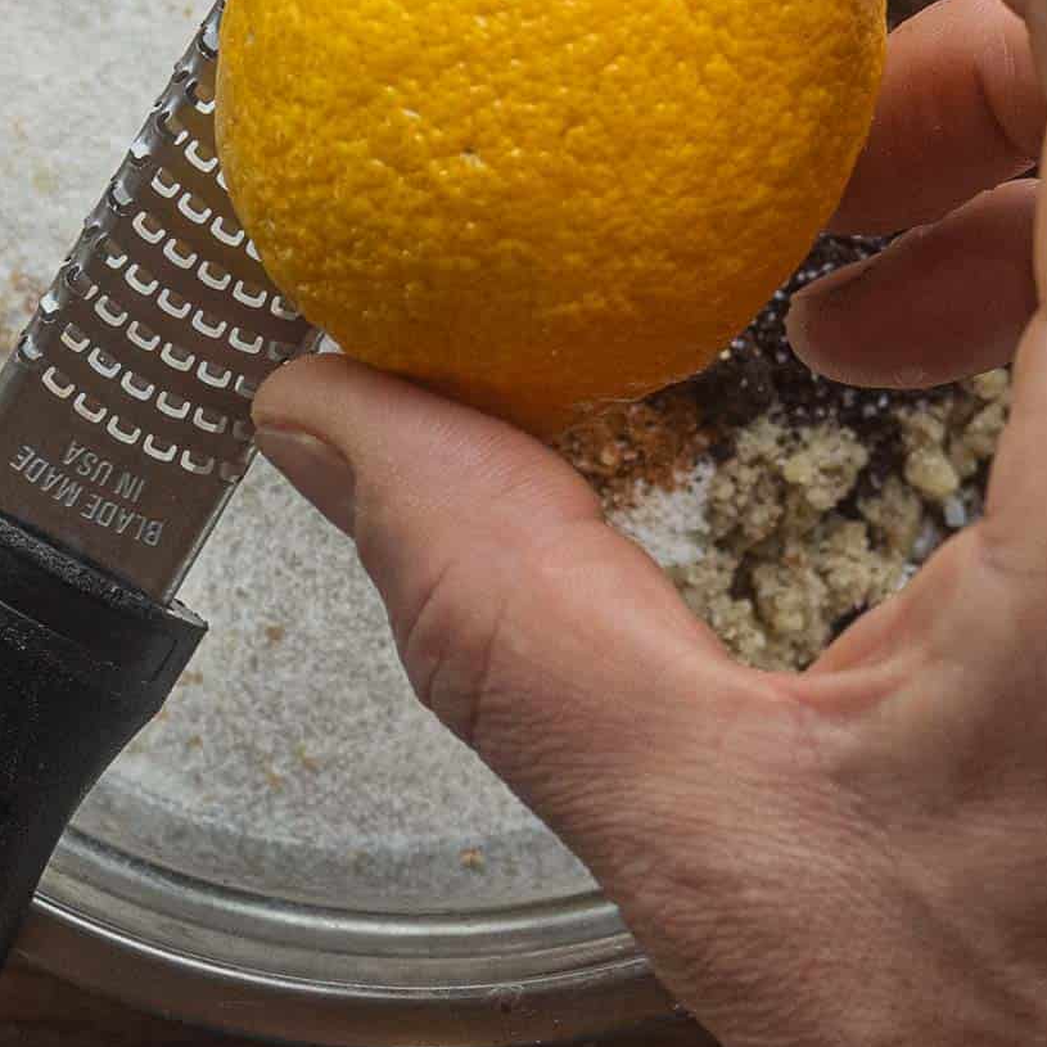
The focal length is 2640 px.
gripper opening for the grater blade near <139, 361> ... 1.0 in
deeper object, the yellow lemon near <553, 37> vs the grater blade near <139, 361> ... the grater blade
